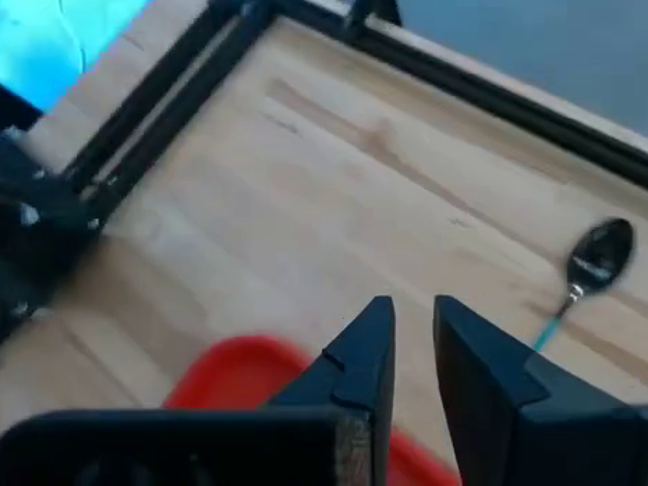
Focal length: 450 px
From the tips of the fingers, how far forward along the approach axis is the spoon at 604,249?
about 0.238 m
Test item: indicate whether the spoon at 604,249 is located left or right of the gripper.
right
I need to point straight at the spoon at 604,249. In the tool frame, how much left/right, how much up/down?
0.173 m right and 0.083 m down
